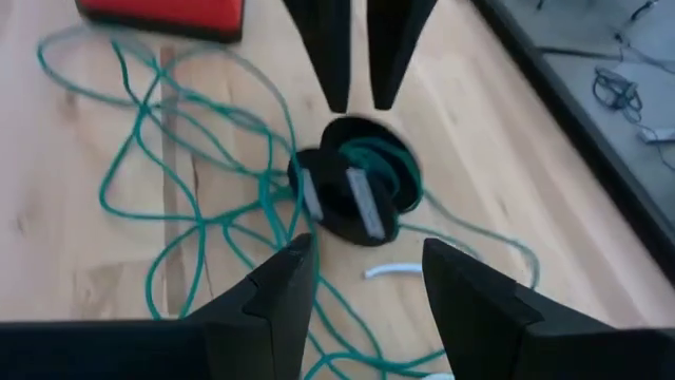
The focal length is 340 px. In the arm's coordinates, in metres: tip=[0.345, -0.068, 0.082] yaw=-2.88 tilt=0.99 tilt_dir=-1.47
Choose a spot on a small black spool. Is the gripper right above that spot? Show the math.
Small black spool: at (348, 128)
Spot straight below the gripper: (318, 320)
Error right in the picture: about 0.002 m
Error up in the picture: about 0.088 m
Picture right, in the arm's axes = (cos(yaw), sin(yaw)) = (cos(-2.88), sin(-2.88)) = (-0.966, -0.259)
Picture up, in the arm's axes = (-sin(yaw), cos(yaw)) = (0.259, -0.966)
Move = error right * picture right + error up * picture up = 0.002 * (-0.966, -0.259) + 0.088 * (0.259, -0.966) = (0.021, -0.086) m
Goal = tip + move = (0.345, -0.068) + (0.021, -0.086) = (0.366, -0.154) m
Distance to move = sqrt(0.021^2 + (-0.086)^2) = 0.089 m
Lined up (within 0.02 m)? 0.089 >= 0.02, so no
